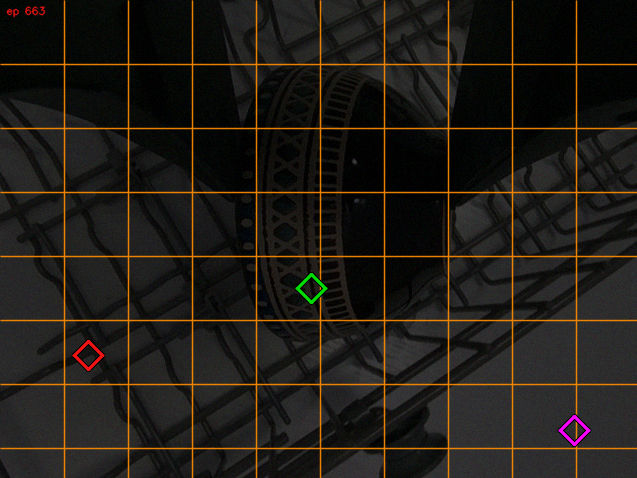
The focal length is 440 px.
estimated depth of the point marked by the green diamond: 5 in.
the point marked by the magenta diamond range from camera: 10 in.
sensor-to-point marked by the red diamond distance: 9 in.
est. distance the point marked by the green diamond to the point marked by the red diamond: 6 in.
